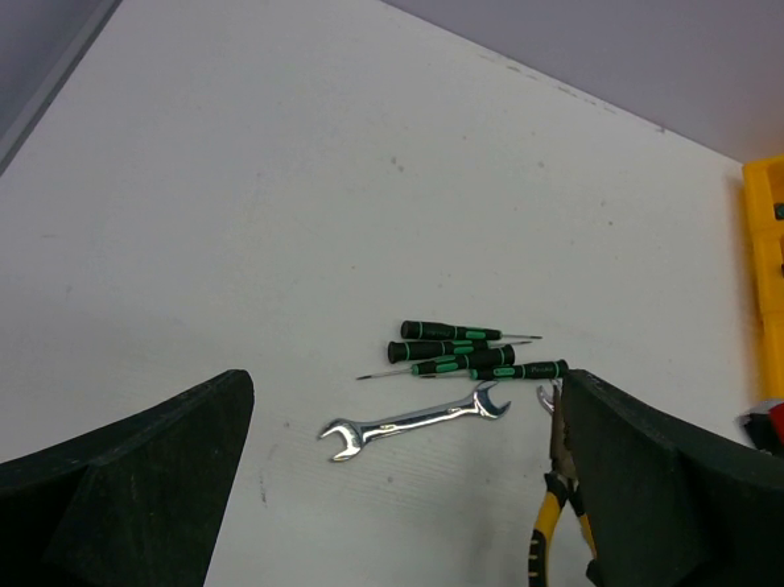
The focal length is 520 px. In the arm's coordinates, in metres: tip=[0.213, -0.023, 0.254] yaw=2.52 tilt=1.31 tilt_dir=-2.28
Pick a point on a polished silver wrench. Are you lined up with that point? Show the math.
Polished silver wrench: at (412, 422)
Spot straight below the gripper: (306, 484)
Gap right in the picture ≈ 0.082 m
Gap up in the picture ≈ 0.052 m
Picture right, in the arm's axes = (cos(yaw), sin(yaw)) = (cos(2.52), sin(2.52)) = (-0.813, 0.582)
Picture up, in the arm's axes = (-sin(yaw), cos(yaw)) = (-0.582, -0.813)
Move = gap right × picture right + gap up × picture up = 0.082 × (-0.813, 0.582) + 0.052 × (-0.582, -0.813) = (-0.097, 0.005) m
Target = tip + move = (0.213, -0.023) + (-0.097, 0.005) = (0.116, -0.018) m
Length of the move = √((-0.097)² + 0.005²) = 0.097 m
Lined up (within 0.02 m)? 0.097 ≥ 0.02, so no
